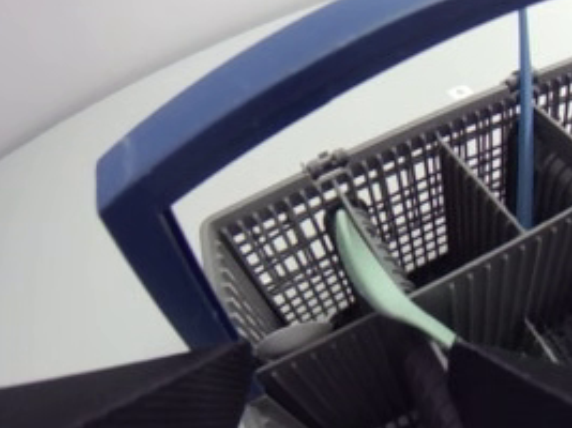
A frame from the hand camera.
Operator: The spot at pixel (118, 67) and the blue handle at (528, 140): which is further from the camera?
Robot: The spot at pixel (118, 67).
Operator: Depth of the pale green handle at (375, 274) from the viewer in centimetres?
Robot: 13.5 cm.
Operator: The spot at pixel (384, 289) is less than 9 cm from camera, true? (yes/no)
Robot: No.
